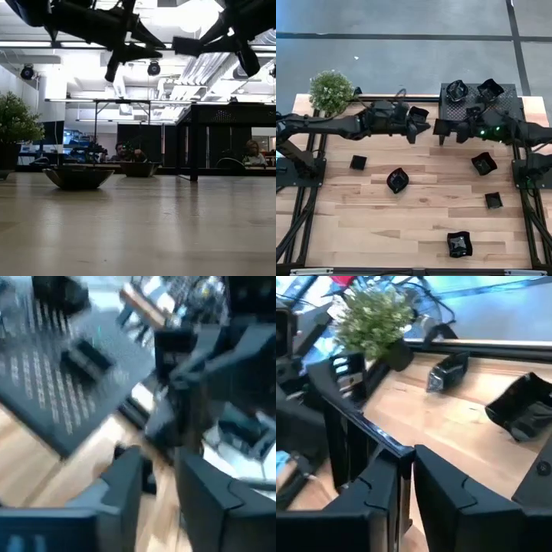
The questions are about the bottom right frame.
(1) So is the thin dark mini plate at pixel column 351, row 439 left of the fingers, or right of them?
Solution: left
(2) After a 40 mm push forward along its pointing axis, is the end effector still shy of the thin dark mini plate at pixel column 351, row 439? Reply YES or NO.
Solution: NO
